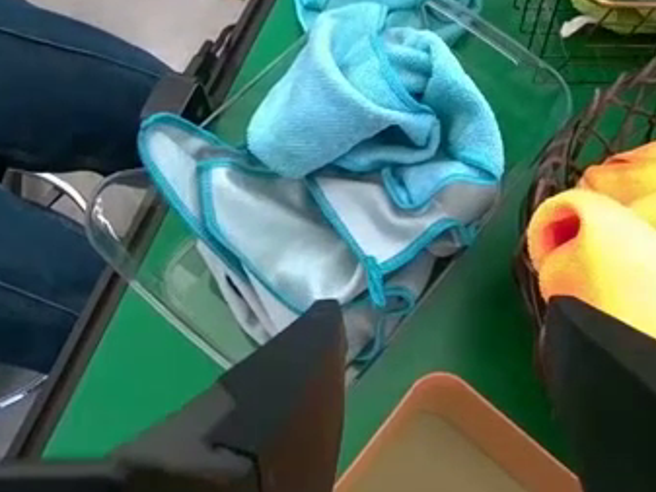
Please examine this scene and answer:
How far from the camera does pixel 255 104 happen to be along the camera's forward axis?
0.48 meters

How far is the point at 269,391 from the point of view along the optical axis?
7.3 centimetres

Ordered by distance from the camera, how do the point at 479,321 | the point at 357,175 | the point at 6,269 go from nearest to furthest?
the point at 357,175 → the point at 479,321 → the point at 6,269

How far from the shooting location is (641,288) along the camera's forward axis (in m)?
0.28

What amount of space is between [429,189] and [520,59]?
9.09 inches

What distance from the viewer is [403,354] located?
16.21 inches

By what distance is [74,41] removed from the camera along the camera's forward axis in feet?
2.24

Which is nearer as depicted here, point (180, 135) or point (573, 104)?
point (180, 135)

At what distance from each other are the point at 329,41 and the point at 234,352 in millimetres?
202

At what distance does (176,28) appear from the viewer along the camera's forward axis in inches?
61.83

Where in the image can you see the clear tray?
(170, 282)

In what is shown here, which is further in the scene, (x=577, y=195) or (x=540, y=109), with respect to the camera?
(x=540, y=109)

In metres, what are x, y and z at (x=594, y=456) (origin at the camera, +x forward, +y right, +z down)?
(0.085, 0.037, 0.029)

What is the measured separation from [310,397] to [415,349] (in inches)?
13.57

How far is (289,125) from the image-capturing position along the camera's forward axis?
338mm

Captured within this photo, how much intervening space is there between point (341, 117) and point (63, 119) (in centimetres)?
46.9

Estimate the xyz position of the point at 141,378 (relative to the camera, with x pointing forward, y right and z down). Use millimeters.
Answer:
(405, -115, 82)

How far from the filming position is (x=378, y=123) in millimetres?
314
